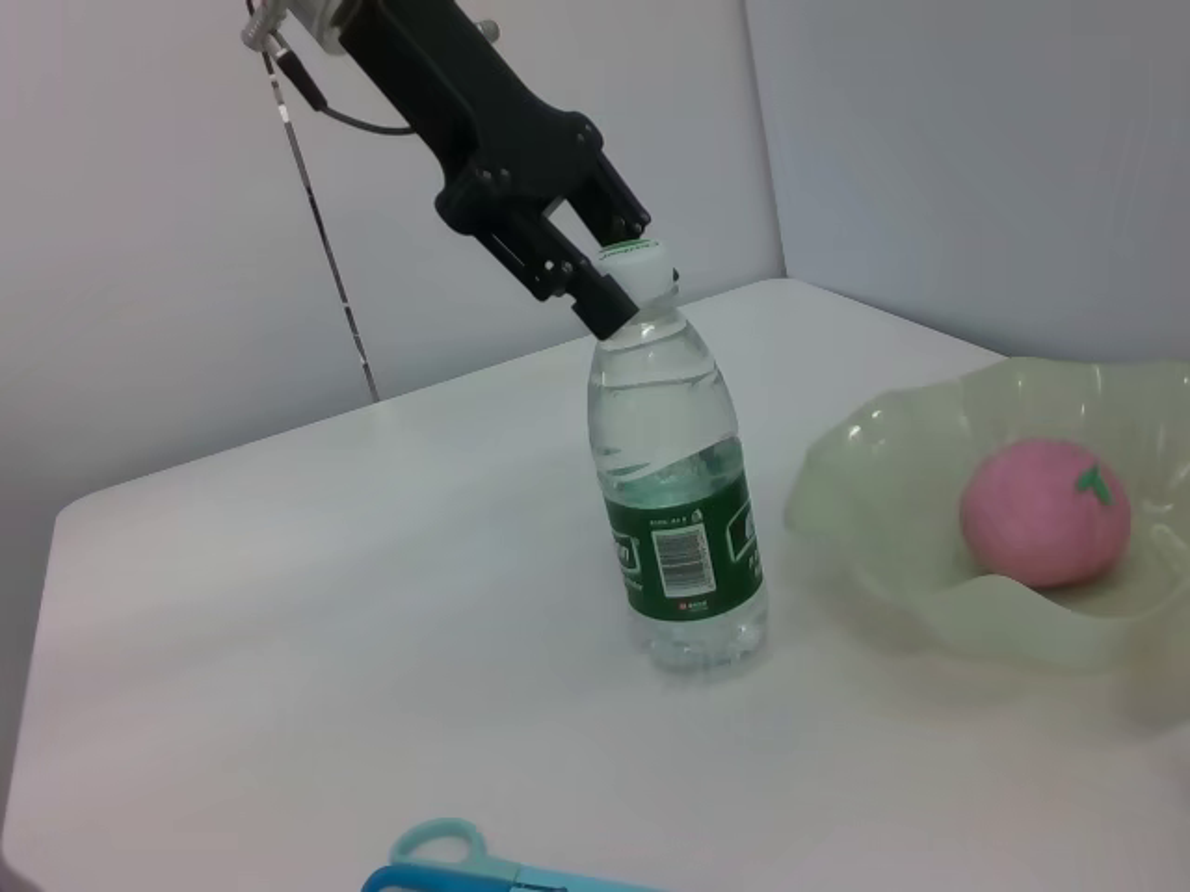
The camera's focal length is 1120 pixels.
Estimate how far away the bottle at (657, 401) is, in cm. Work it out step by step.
Actual size: about 17.7 cm
Edge pixels: (626, 244), (710, 665)
Size in the image = sqrt((710 - 626)^2 + (665 - 244)^2) = 429 px
Depth = focal length * actual size / size in the image = 1120 * 17.7 / 429 = 46.2 cm
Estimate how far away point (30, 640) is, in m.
0.847
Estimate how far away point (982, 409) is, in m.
0.556
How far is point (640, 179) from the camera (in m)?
0.902
